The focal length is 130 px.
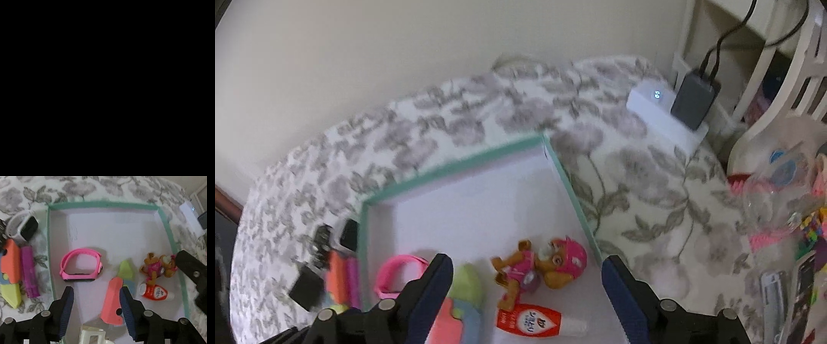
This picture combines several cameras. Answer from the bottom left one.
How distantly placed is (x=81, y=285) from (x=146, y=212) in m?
0.206

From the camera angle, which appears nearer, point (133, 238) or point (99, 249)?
point (99, 249)

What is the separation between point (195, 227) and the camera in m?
0.300

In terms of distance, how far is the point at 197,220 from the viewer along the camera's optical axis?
287mm

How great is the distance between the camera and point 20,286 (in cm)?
16.1

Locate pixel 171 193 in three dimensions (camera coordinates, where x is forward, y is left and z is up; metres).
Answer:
(0.329, -0.225, 0.213)

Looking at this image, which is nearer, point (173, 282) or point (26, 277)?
point (26, 277)

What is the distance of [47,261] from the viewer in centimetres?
18.2

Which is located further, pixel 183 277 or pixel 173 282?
pixel 173 282

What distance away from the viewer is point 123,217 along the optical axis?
0.781 ft

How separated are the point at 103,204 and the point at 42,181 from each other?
0.503 feet

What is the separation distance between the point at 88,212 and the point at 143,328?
0.205m

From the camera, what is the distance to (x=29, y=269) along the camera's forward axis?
0.163 metres

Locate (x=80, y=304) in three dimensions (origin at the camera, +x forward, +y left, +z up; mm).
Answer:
(177, 33, -66)

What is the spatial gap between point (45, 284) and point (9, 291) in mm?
59

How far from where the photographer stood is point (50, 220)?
195 millimetres

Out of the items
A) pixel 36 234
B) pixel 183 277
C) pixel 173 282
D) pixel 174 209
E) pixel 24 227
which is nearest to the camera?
pixel 24 227

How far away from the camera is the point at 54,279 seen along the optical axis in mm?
176

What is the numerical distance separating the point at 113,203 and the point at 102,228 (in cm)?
5.1

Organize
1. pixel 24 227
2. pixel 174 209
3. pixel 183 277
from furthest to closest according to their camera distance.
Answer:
pixel 174 209, pixel 183 277, pixel 24 227

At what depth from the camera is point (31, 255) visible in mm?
172

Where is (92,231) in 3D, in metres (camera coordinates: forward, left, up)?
(0.213, 0.019, 0.049)

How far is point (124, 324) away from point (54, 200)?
0.255 m
